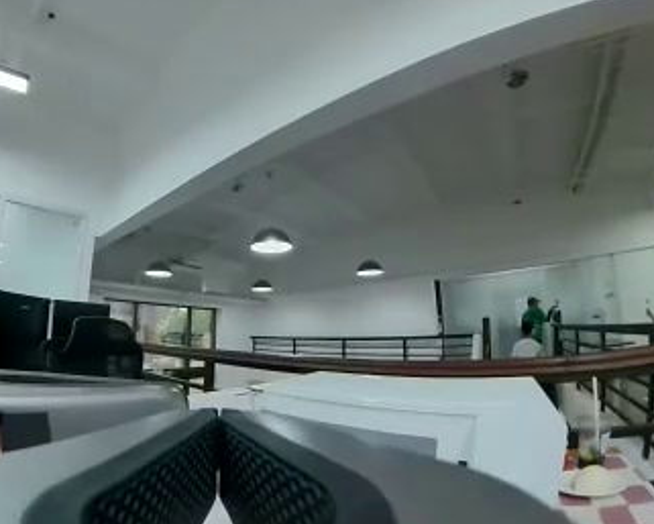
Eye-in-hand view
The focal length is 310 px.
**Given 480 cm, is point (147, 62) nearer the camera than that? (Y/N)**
Y

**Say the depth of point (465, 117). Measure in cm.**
It's about 350.1 cm away.

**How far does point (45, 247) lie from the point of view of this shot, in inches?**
Roughly 91.4 in from the viewpoint.

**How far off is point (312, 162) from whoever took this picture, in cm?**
411.1 cm or so.

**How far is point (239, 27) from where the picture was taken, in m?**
Roughly 1.994 m from the viewpoint.

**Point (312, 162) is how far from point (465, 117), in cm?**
~195.6 cm

